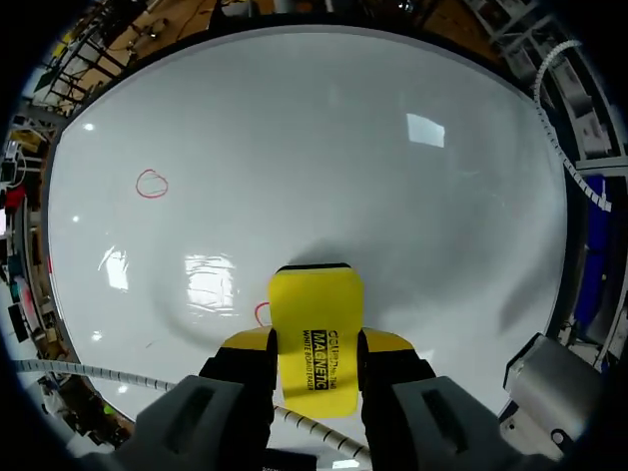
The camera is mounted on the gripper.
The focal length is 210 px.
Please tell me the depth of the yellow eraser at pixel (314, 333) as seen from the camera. 3.7 inches
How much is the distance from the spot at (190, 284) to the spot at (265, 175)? 4.0 inches
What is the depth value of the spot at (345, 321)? 3.7 inches
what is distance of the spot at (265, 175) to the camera 5.3 inches
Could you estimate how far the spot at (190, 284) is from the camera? 5.5 inches
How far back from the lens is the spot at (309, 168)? 5.3 inches
